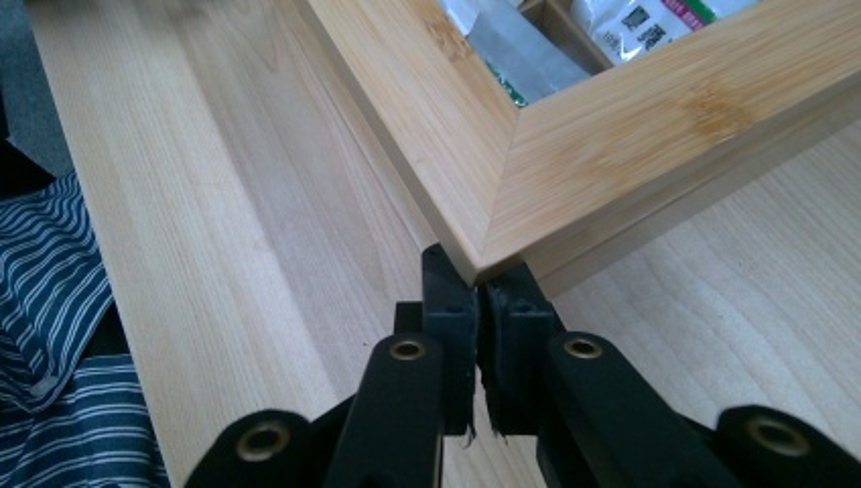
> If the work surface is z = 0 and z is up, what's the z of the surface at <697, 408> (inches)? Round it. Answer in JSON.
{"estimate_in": 0}
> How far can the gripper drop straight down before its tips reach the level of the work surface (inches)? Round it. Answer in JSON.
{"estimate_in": 3}
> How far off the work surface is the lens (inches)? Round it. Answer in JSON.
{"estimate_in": 8}
